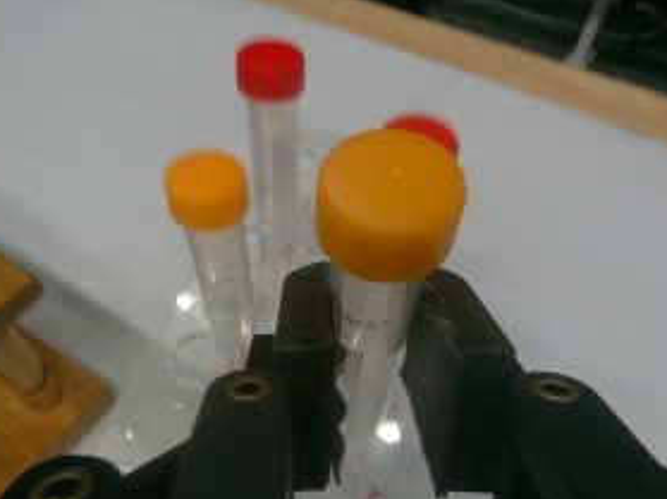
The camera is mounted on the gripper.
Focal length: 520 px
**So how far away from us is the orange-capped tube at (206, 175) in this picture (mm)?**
129 mm

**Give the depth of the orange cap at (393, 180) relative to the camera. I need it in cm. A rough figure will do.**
6 cm

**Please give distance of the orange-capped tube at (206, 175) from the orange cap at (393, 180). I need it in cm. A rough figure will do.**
8 cm

